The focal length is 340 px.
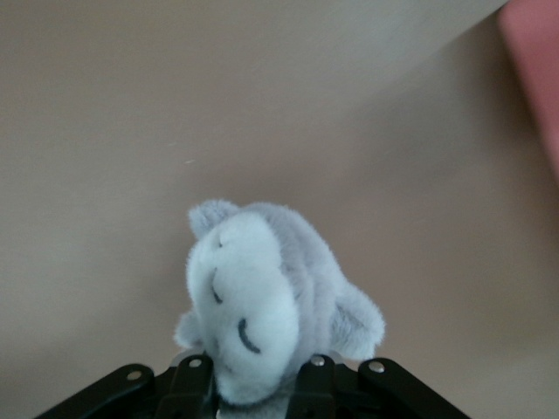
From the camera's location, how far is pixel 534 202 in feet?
1.134

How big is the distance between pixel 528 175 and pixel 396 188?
13.2 centimetres

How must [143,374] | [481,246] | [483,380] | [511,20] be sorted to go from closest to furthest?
[143,374] < [511,20] < [481,246] < [483,380]

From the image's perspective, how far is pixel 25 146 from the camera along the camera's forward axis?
352mm

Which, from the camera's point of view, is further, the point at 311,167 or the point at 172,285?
the point at 172,285

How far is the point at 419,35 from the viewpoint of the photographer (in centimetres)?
31.0

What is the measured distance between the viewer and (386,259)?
369 millimetres

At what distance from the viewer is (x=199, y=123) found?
0.339 metres

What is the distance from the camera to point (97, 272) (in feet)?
1.266

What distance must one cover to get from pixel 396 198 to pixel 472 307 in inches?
6.23

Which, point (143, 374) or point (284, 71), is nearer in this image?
point (143, 374)

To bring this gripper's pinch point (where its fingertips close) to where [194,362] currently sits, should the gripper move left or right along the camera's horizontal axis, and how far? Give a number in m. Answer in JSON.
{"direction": "left", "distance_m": 0.019}

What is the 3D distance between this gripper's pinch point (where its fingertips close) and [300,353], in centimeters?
5.2

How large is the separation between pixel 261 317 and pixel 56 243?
362 mm

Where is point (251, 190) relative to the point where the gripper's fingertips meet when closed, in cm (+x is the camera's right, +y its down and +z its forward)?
(-2.0, -8.1, 19.1)

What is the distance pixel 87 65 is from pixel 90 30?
0.032 meters

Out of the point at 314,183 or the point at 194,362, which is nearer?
the point at 194,362

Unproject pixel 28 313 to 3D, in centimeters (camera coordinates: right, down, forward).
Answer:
(-30.5, 12.4, 40.4)

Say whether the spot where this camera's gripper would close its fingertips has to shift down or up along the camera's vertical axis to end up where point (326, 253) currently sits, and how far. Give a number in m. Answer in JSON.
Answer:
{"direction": "up", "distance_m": 0.042}

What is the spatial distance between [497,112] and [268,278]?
319 mm

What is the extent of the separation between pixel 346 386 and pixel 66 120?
368 millimetres

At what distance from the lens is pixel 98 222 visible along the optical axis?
37.0 cm

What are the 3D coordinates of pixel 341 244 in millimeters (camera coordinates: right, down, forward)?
(65, 37, 366)

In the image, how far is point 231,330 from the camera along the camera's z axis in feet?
0.385

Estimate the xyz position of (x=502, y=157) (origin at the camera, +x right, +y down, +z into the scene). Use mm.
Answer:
(221, -53, 335)

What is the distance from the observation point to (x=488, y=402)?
1.345 feet

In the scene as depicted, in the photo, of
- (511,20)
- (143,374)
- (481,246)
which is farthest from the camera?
(481,246)
